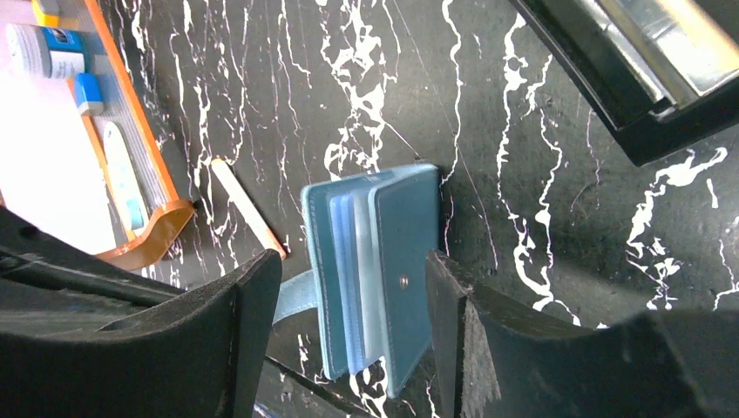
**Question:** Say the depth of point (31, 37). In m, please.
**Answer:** 0.482 m

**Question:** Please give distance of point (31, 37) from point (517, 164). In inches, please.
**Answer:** 24.4 in

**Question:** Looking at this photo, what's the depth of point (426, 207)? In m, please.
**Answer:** 0.210 m

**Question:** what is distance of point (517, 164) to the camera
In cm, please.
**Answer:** 19.0 cm

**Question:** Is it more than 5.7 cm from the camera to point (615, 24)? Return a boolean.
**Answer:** true

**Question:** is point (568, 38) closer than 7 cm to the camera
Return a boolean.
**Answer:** false

